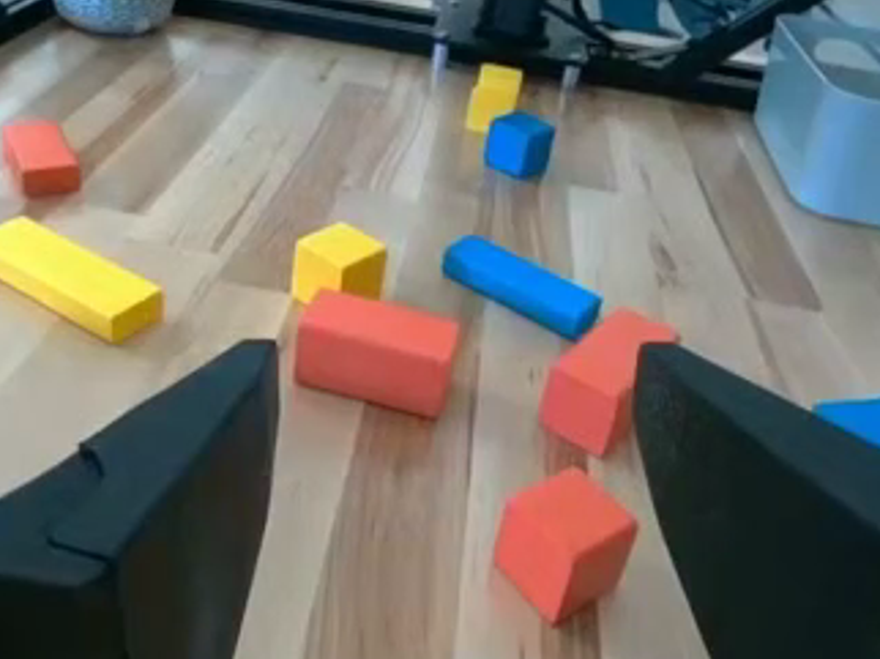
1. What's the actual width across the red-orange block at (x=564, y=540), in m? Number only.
0.040
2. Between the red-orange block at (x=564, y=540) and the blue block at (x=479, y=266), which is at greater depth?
blue block
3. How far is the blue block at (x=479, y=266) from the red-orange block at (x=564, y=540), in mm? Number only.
183
